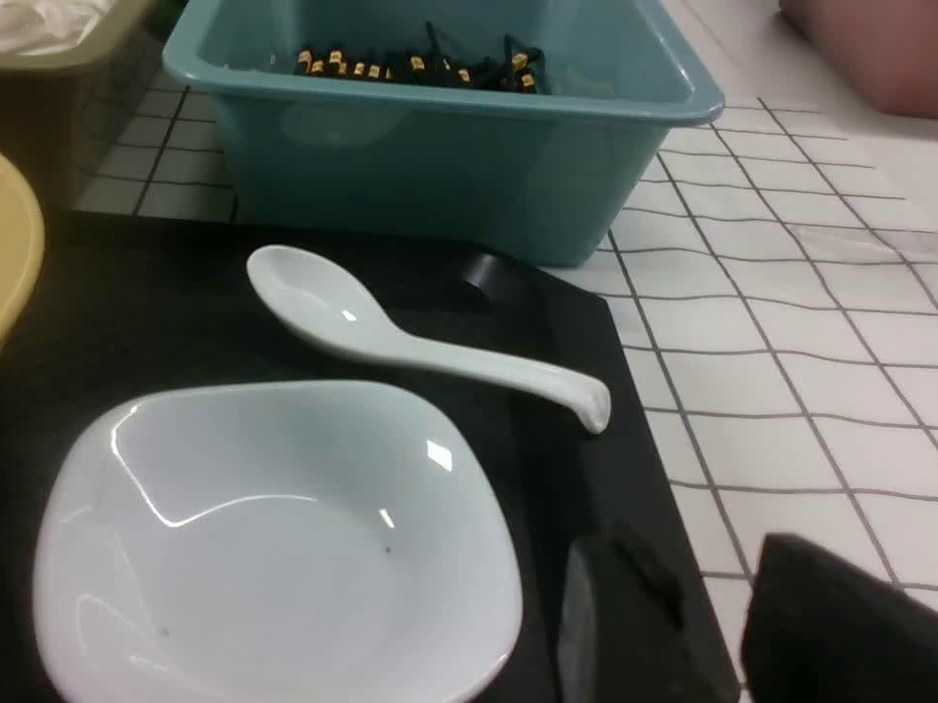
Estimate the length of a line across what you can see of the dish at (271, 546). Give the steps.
Real size: about 13.3 cm
Edges: (37, 541), (511, 541)
Apparent size = 511 - 37 = 474 px
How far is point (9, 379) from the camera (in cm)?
33.7
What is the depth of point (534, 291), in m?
0.377
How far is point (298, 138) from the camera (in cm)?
37.9
